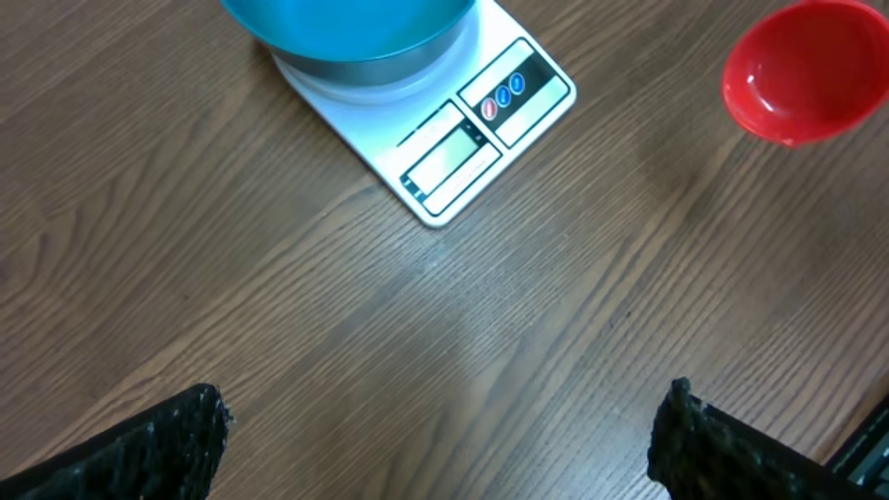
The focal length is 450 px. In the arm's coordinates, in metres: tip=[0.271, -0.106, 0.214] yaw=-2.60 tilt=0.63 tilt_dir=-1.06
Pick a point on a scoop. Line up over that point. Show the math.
Scoop: pixel (807, 67)
Going straight down, the gripper lands at: (437, 354)
Gap right in the image ~ 0.176 m
Gap up in the image ~ 0.141 m
Image right, in the arm's axes = (cos(yaw), sin(yaw)) = (cos(-2.60), sin(-2.60)) = (-0.857, -0.516)
Image up, in the arm's axes = (-sin(yaw), cos(yaw)) = (0.516, -0.857)
Move = gap right * image right + gap up * image up = 0.176 * (-0.857, -0.516) + 0.141 * (0.516, -0.857) = (-0.078, -0.212) m
Target = tip + move = (0.271, -0.106) + (-0.078, -0.212) = (0.193, -0.318) m
Distance to move = sqrt((-0.078)**2 + (-0.212)**2) = 0.226 m
Lined up already (within 0.02 m)? 0.226 >= 0.02, so no
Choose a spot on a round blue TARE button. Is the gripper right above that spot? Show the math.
Round blue TARE button: pixel (504, 96)
Going straight down, the gripper lands at: (437, 354)
Gap right in the image ~ 0.047 m
Gap up in the image ~ 0.183 m
Image right, in the arm's axes = (cos(yaw), sin(yaw)) = (cos(-2.60), sin(-2.60)) = (-0.857, -0.516)
Image up, in the arm's axes = (-sin(yaw), cos(yaw)) = (0.516, -0.857)
Move = gap right * image right + gap up * image up = 0.047 * (-0.857, -0.516) + 0.183 * (0.516, -0.857) = (0.054, -0.181) m
Target = tip + move = (0.271, -0.106) + (0.054, -0.181) = (0.325, -0.287) m
Distance to move = sqrt(0.054**2 + (-0.181)**2) = 0.189 m
Lined up (within 0.02 m)? 0.189 >= 0.02, so no
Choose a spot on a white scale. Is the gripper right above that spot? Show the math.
White scale: pixel (439, 127)
Going straight down, the gripper lands at: (437, 354)
Gap right in the image ~ 0.000 m
Gap up in the image ~ 0.157 m
Image right, in the arm's axes = (cos(yaw), sin(yaw)) = (cos(-2.60), sin(-2.60)) = (-0.857, -0.516)
Image up, in the arm's axes = (-sin(yaw), cos(yaw)) = (0.516, -0.857)
Move = gap right * image right + gap up * image up = 0.000 * (-0.857, -0.516) + 0.157 * (0.516, -0.857) = (0.081, -0.135) m
Target = tip + move = (0.271, -0.106) + (0.081, -0.135) = (0.352, -0.241) m
Distance to move = sqrt(0.081**2 + (-0.135)**2) = 0.157 m
Lined up (within 0.02 m)? 0.157 >= 0.02, so no
